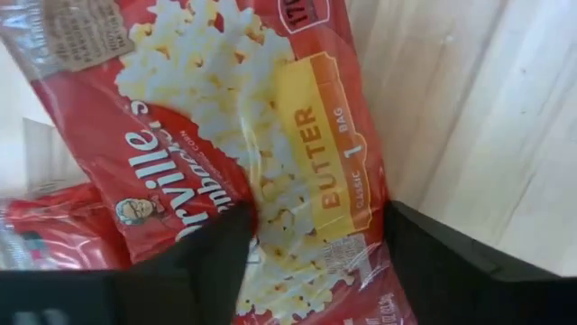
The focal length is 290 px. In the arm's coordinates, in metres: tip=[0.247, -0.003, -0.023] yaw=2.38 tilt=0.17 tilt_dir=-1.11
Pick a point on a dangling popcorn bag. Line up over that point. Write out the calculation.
Dangling popcorn bag: at (199, 91)
Where the gripper would land: (318, 213)
Gap right in the image: about -0.036 m
Gap up in the image: about 0.044 m
Image right, in the arm's axes = (cos(yaw), sin(yaw)) = (cos(2.38), sin(2.38)) = (-0.724, 0.690)
Image up, in the arm's axes = (-sin(yaw), cos(yaw)) = (-0.690, -0.724)
Move = gap right * image right + gap up * image up = -0.036 * (-0.724, 0.690) + 0.044 * (-0.690, -0.724) = (-0.004, -0.057) m
Goal = tip + move = (0.247, -0.003) + (-0.004, -0.057) = (0.243, -0.060) m
Distance to move = sqrt((-0.004)^2 + (-0.057)^2) = 0.057 m
Lined up before moving (within 0.02 m)? 0.057 >= 0.02, so no
